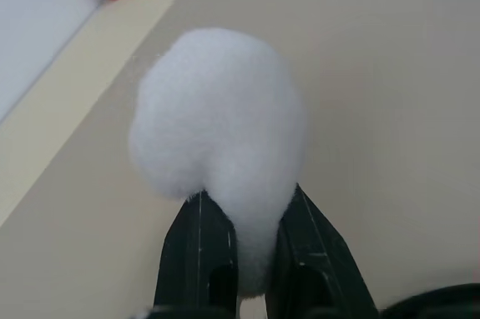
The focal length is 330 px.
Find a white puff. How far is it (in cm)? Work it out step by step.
Location: (219, 124)
Edges: (130, 132), (296, 180)
Apparent span = √((296 − 130)² + (180 − 132)²) = 173 px
Physical span ≈ 3.9 cm
Depth = focal length × physical span / apparent span = 330 × 3.9 / 173 = 7.4 cm
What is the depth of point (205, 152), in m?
0.072
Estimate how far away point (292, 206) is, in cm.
7.1
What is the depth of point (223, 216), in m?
0.067
